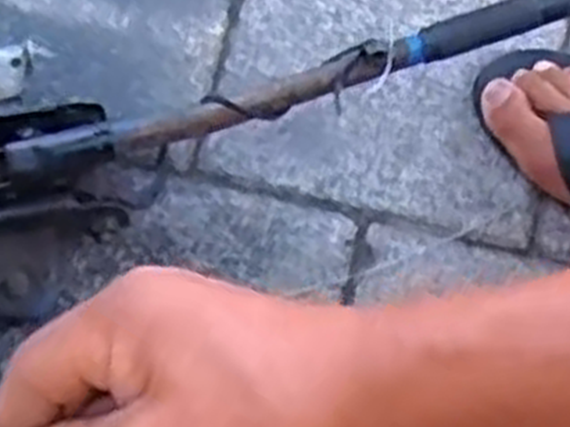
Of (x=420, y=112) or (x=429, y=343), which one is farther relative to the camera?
(x=420, y=112)

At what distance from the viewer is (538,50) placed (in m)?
0.800

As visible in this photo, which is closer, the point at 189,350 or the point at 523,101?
the point at 189,350

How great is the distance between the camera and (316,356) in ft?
1.152

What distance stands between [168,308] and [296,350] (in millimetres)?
44

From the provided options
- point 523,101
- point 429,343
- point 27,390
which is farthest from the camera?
point 523,101

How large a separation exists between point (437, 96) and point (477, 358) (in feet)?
1.600

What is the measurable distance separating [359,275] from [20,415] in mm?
416

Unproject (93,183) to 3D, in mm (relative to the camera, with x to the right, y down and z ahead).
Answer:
(-126, -20, 717)

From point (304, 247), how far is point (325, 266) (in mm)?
20

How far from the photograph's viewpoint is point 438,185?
786 millimetres

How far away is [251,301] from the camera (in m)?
0.366

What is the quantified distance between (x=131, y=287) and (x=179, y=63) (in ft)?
1.501

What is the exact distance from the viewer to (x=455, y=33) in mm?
656

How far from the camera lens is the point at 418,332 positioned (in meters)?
0.343

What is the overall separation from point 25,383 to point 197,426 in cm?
7.2

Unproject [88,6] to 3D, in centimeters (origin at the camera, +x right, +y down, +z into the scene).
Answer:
(-14.9, -15.6, 81.6)

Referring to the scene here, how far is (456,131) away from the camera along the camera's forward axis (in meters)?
0.797

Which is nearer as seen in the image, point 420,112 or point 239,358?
point 239,358

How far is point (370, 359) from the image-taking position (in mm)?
345

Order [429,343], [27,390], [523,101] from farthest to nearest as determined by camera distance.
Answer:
[523,101]
[27,390]
[429,343]

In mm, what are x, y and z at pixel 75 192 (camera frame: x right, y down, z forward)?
(-134, -14, 696)

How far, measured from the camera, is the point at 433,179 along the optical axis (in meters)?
0.787
